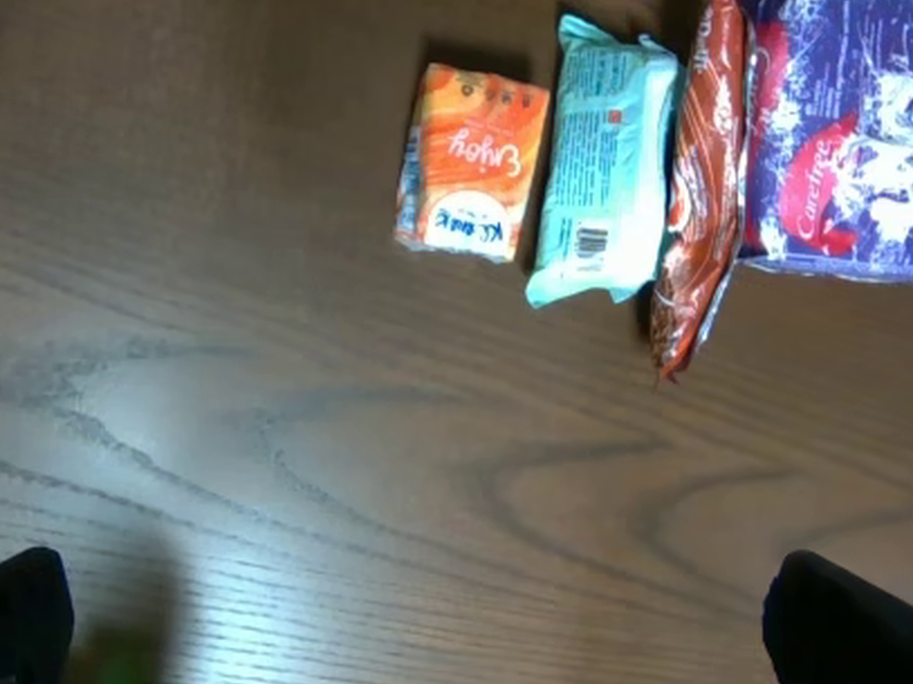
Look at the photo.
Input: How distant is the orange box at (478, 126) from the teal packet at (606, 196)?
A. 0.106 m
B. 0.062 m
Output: B.
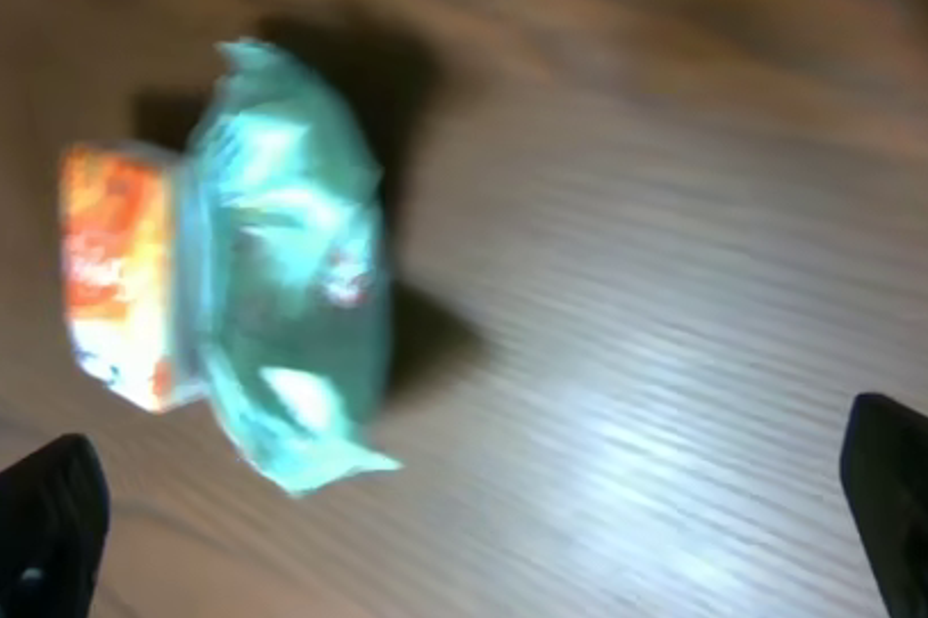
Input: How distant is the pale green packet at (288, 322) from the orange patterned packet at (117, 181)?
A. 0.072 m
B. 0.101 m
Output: A.
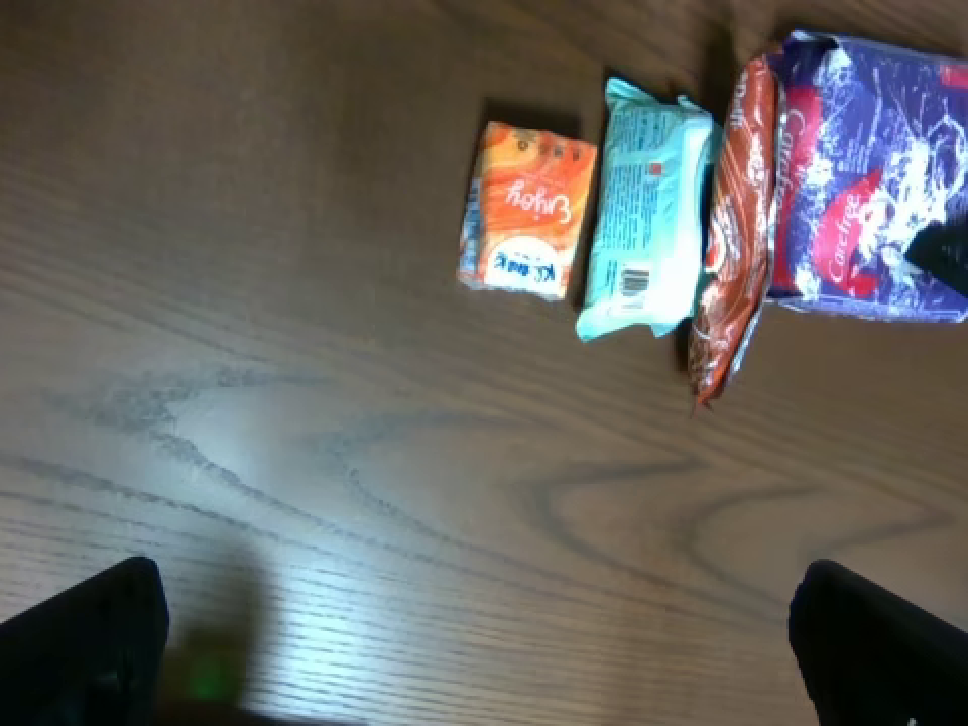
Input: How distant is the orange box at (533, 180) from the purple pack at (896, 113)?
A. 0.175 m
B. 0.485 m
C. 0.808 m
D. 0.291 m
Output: A.
